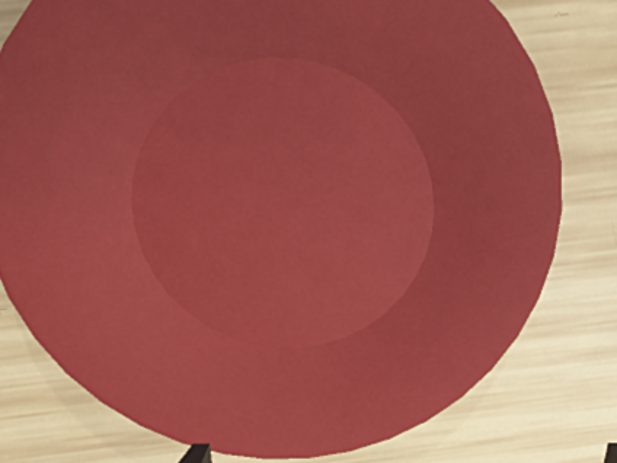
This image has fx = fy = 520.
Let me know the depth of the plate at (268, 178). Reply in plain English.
From the viewpoint of this photo, the plate at (268, 178) is 18.6 centimetres away.

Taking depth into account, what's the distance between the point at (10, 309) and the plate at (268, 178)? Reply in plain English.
Straight-line distance, the point at (10, 309) to the plate at (268, 178): 11.2 centimetres.

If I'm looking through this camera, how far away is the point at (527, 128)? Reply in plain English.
The distance from the camera to the point at (527, 128) is 16.4 centimetres.

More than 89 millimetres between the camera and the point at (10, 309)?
Yes.

